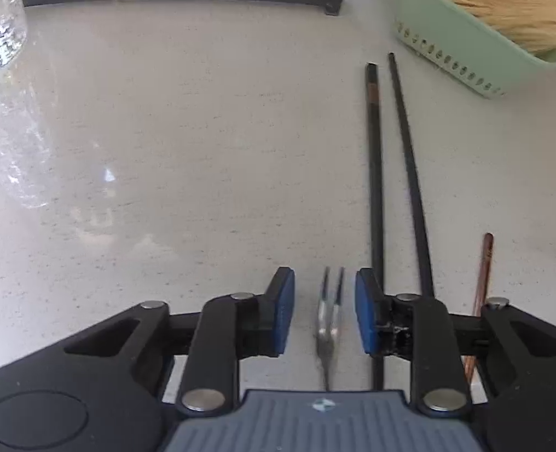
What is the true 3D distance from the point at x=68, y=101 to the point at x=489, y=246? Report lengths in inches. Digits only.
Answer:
10.1
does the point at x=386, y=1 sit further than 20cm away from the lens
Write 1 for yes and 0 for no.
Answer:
1
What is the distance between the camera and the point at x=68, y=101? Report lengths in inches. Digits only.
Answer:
8.2
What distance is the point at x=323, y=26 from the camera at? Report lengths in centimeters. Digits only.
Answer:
27.3
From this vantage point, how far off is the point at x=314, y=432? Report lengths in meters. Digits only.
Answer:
0.056
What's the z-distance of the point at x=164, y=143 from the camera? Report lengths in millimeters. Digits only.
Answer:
207
